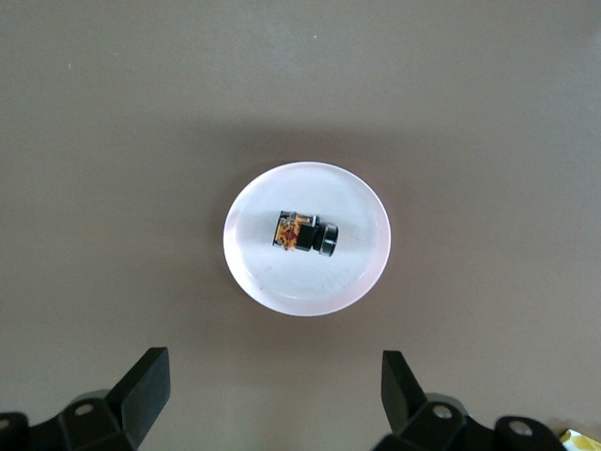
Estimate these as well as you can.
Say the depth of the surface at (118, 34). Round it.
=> 0.34 m.
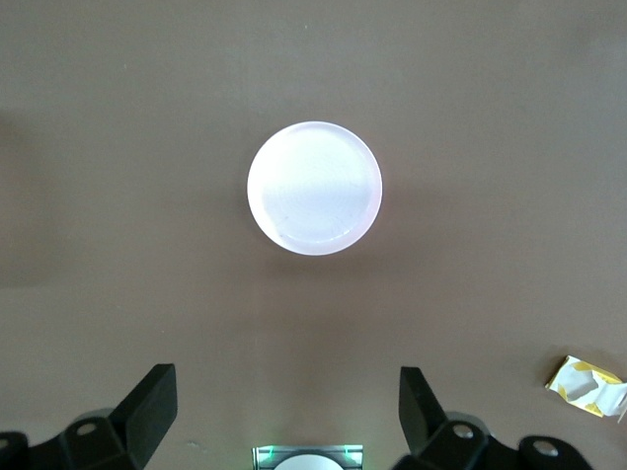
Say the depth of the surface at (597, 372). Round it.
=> 0.60 m.
